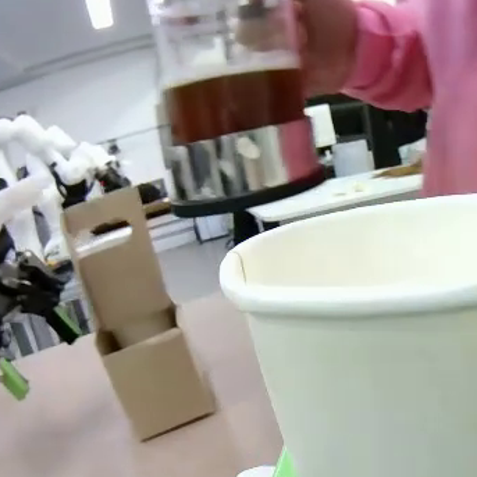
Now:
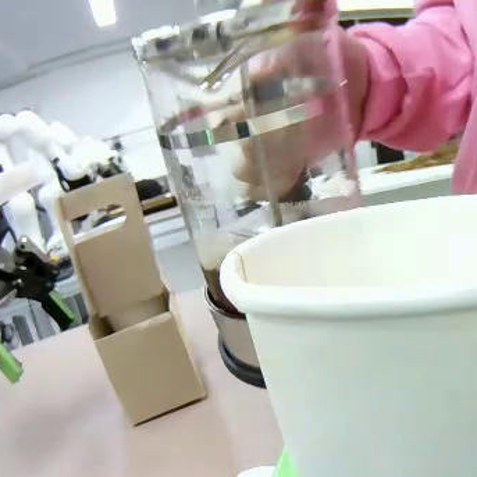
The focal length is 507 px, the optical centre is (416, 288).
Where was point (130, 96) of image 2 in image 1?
[126, 99]
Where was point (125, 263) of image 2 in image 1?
[131, 277]
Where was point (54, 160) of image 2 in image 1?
[52, 165]
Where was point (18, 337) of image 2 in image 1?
[16, 344]
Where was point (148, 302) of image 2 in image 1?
[154, 316]
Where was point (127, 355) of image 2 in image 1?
[135, 371]
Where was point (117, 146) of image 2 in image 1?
[113, 149]
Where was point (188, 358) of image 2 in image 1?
[196, 373]
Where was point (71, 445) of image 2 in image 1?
[78, 461]
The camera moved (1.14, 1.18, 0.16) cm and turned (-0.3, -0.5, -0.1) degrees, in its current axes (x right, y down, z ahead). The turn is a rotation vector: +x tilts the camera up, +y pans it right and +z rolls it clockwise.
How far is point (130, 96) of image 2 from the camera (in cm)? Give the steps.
Same point in image 1: (126, 99)
Lens distortion: too large to triangulate
Estimated depth ≈ 506.8 cm
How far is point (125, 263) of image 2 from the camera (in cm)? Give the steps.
Same point in image 1: (131, 277)
Lens distortion: too large to triangulate
Estimated depth ≈ 46.4 cm
